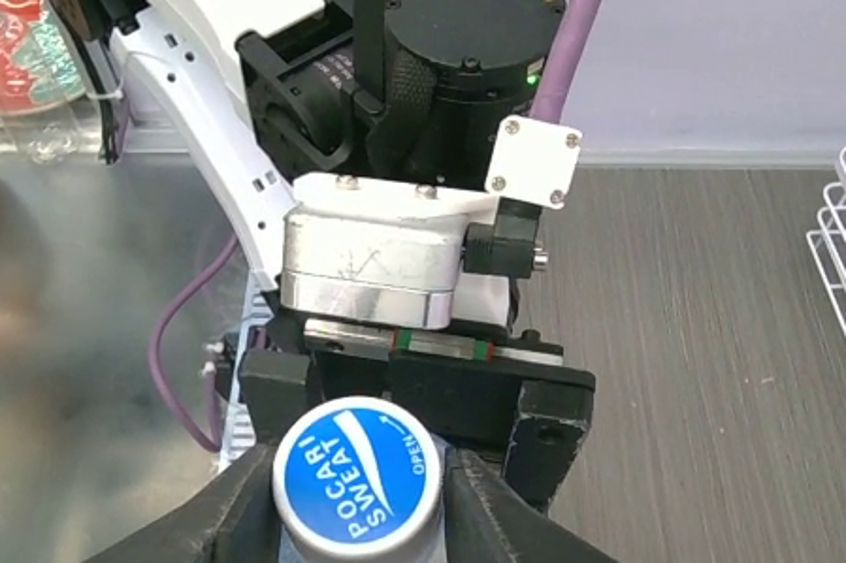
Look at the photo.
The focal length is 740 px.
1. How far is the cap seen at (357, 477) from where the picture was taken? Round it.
Approximately 0.12 meters.
